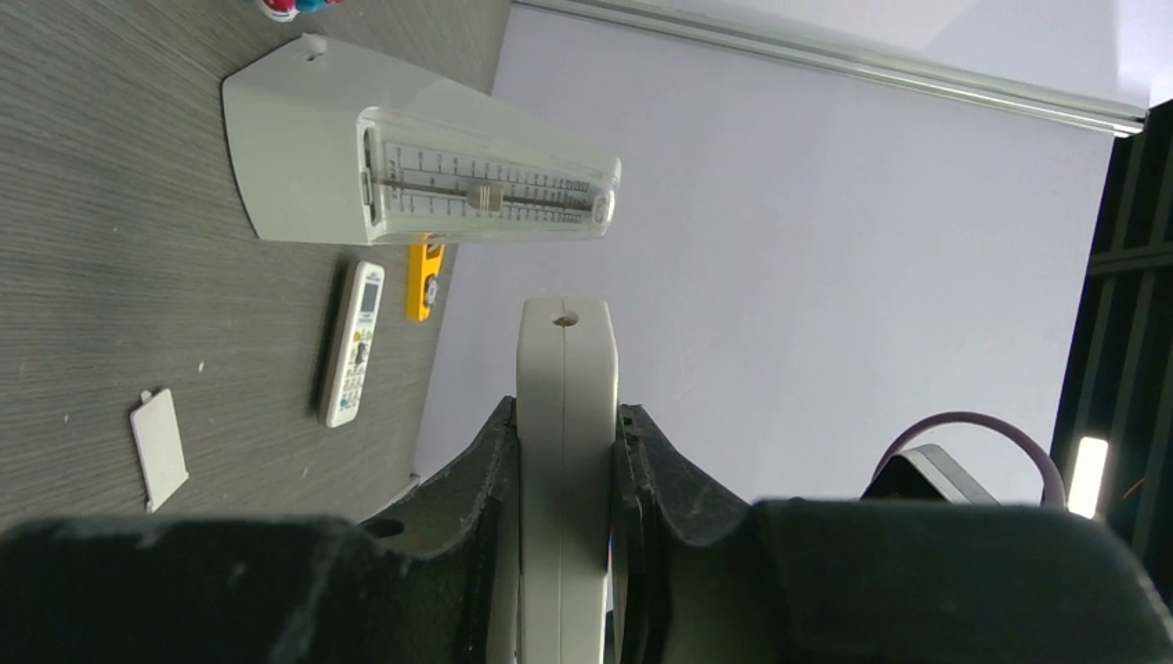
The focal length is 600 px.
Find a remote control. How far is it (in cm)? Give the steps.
Position in the image: (364, 282)
Edges: (335, 426), (368, 264)
Size in the image = √((368 − 335)² + (426 − 264)²) = 165 px
Physical size ≈ 13.0 cm
Distance from the camera = focal length × physical size ÷ size in the image = 600 × 13.0 ÷ 165 = 47.3 cm
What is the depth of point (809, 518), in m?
0.037
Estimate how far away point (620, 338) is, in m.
0.872
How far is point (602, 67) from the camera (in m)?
0.873
